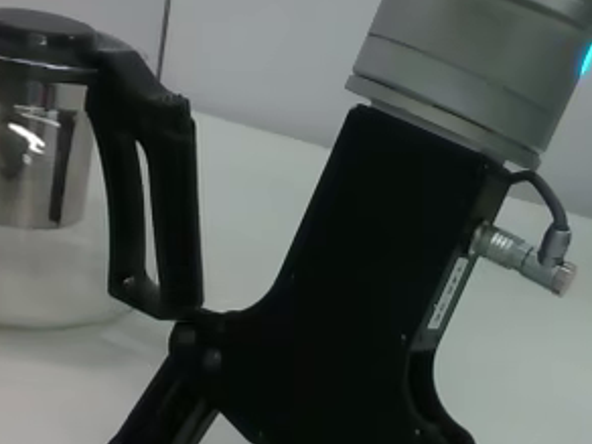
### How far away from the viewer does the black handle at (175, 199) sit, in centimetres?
48.8 centimetres

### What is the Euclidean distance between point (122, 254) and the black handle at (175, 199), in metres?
0.038 metres

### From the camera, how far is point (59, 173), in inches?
20.3 inches

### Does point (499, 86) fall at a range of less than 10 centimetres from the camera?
no

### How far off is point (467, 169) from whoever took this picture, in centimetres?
28.8 centimetres

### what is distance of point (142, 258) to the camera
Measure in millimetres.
514 millimetres

